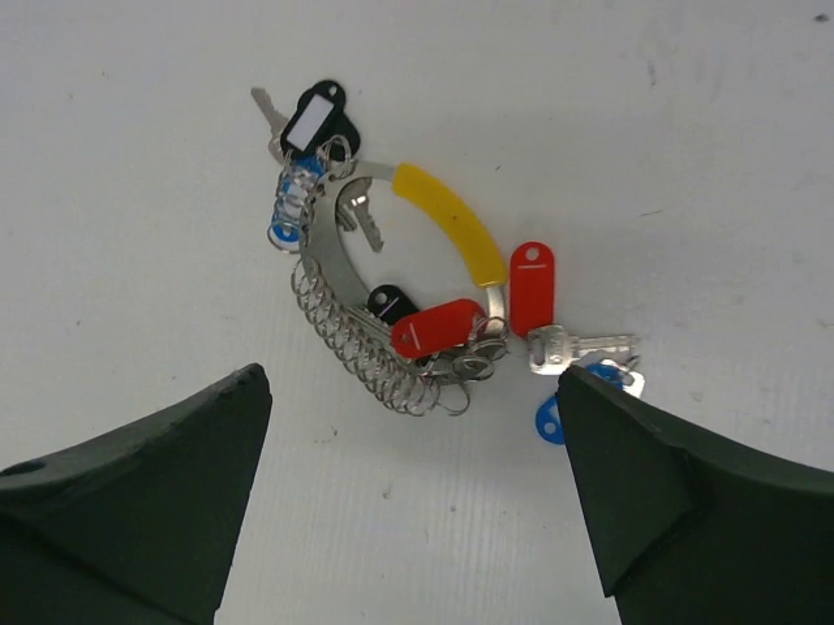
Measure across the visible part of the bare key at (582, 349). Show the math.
True size ≈ 4.9 cm
Opposite edges: (529, 349), (632, 349)
Apparent size = 632 - 529 = 103 px
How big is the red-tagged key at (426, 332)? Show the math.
True size ≈ 4.9 cm
Opposite edges: (391, 344), (484, 313)
Apparent size = sqrt((484 - 391)^2 + (344 - 313)^2) = 98 px
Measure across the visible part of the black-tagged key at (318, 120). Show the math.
True size ≈ 3.4 cm
Opposite edges: (315, 85), (320, 144)
Apparent size = sqrt((320 - 315)^2 + (144 - 85)^2) = 59 px
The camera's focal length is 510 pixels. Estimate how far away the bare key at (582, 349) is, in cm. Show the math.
Distance = focal length * true size / apparent size = 510 * 4.9 / 103 = 24.3 cm
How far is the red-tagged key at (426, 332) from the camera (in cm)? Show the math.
Distance = focal length * true size / apparent size = 510 * 4.9 / 98 = 25.5 cm
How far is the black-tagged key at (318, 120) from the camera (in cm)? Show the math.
Distance = focal length * true size / apparent size = 510 * 3.4 / 59 = 29.4 cm
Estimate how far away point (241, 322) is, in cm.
29.1
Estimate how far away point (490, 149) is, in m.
0.261
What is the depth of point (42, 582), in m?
0.062
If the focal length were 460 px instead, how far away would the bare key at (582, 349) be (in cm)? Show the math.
Distance = focal length * true size / apparent size = 460 * 4.9 / 103 = 21.9 cm
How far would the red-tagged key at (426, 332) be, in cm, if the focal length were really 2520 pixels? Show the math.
Distance = focal length * true size / apparent size = 2520 * 4.9 / 98 = 126.0 cm
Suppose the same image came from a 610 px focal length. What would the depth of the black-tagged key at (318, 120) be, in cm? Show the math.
Distance = focal length * true size / apparent size = 610 * 3.4 / 59 = 35.2 cm
